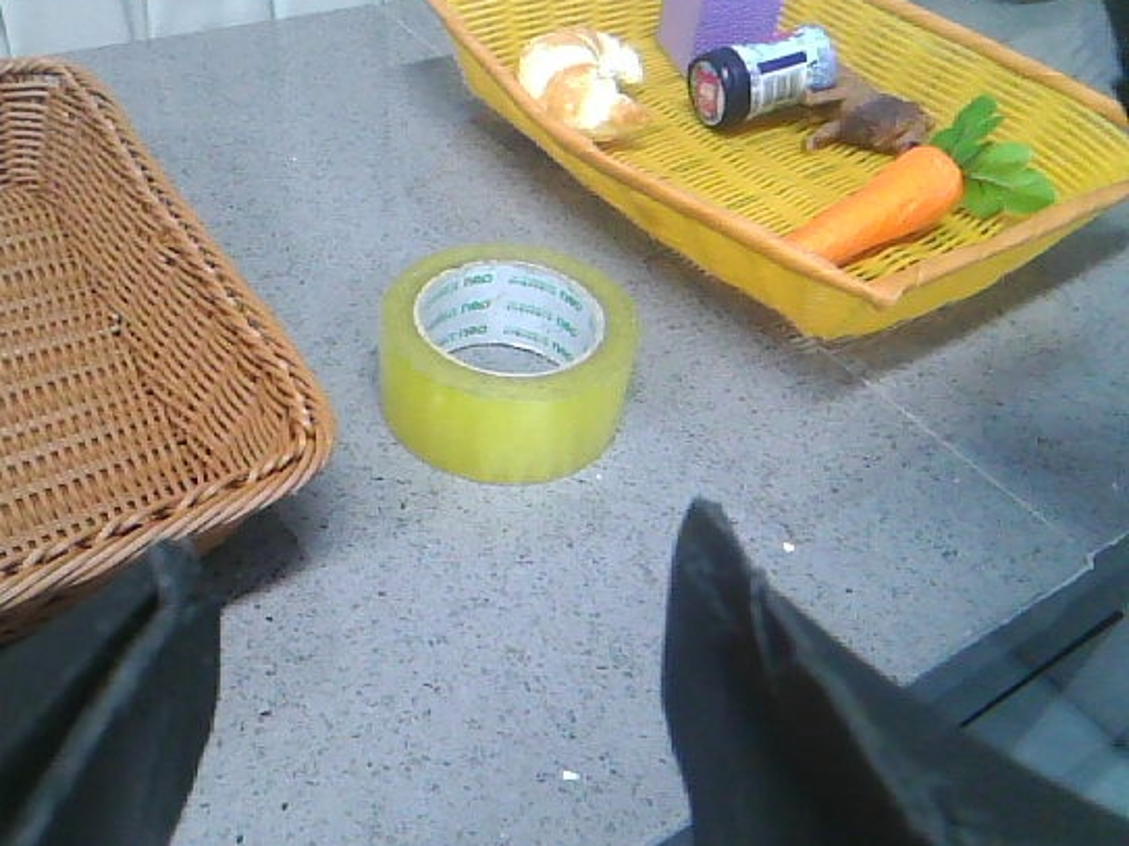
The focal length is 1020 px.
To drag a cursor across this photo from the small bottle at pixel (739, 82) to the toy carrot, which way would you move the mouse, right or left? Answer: right
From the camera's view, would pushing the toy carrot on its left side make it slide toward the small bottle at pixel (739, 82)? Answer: no
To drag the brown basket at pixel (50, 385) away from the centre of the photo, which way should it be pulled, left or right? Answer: left
